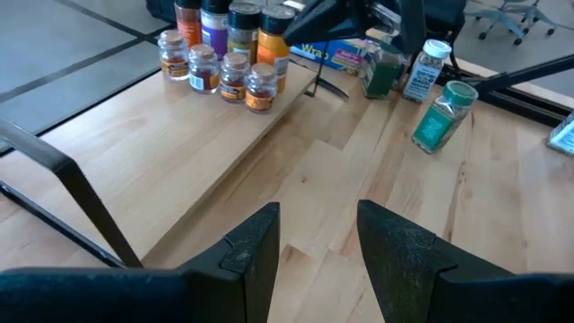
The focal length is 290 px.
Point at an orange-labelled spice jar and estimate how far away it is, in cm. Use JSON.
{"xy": [278, 16], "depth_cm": 36.6}
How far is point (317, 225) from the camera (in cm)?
34.9
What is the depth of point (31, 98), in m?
1.562
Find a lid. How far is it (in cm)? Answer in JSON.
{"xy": [244, 17], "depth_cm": 37.4}
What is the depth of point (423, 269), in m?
0.061
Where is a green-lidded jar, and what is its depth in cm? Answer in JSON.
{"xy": [449, 109], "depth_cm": 41.6}
